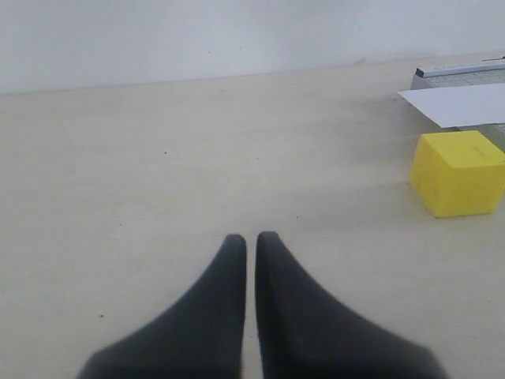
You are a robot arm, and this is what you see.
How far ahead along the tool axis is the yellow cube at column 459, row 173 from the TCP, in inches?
8.7 inches

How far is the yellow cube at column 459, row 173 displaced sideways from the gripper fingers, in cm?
18.2 centimeters to the right

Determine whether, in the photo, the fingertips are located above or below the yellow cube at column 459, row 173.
below

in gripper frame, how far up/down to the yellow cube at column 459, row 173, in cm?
5.0 centimeters down

